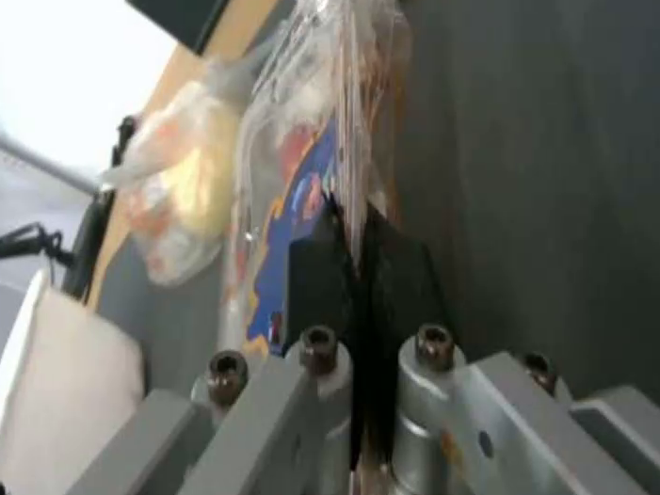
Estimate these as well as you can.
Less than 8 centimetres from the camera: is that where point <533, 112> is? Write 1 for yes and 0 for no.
0
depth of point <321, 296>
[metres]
It's 0.104 metres away.
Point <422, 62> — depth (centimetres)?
Its depth is about 18.0 centimetres.
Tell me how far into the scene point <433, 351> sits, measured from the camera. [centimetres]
Around 9.0 centimetres.
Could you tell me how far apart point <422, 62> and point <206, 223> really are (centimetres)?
My estimate is 15.8 centimetres.
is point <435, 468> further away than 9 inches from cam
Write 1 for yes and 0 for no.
0
